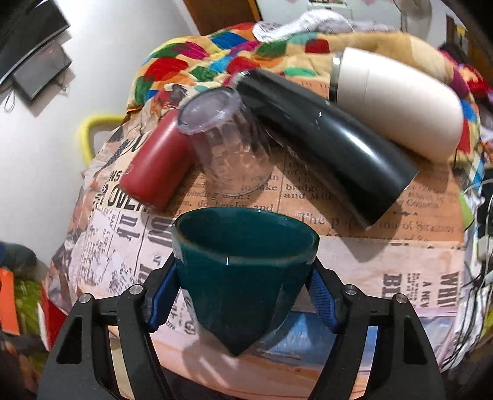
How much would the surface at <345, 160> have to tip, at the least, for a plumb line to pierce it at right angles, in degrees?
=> 41°
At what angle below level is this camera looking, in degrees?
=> 59°
